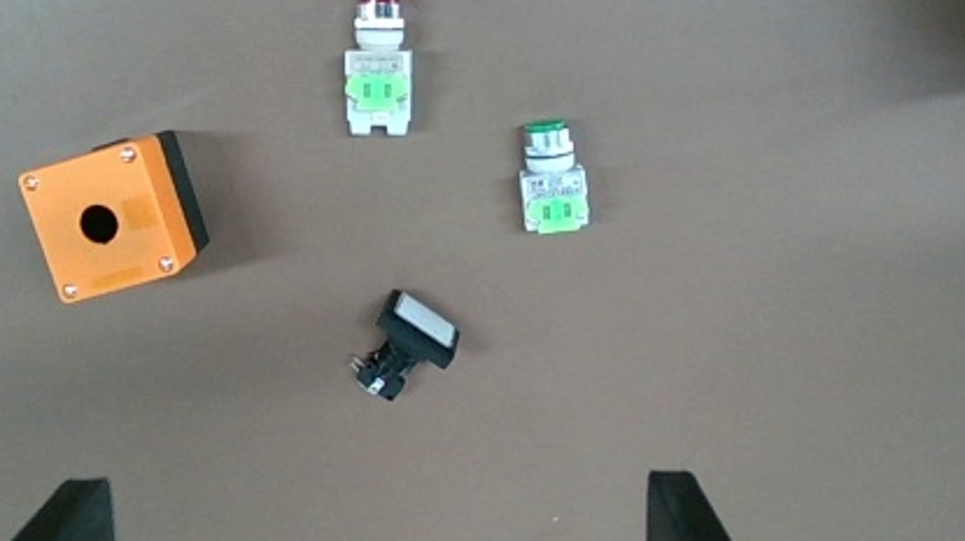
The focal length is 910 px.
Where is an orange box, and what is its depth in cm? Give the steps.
Pixel: (117, 215)
Endpoints: (94, 152), (138, 282)
Span in pixels = √((138 − 94)² + (282 − 152)²) = 137 px
Actual span ≈ 7.5 cm
Depth = focal length × actual span / span in pixels = 910 × 7.5 / 137 = 49.8 cm
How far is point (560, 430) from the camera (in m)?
0.57
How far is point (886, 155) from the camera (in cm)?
54.2
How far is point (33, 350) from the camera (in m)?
0.57
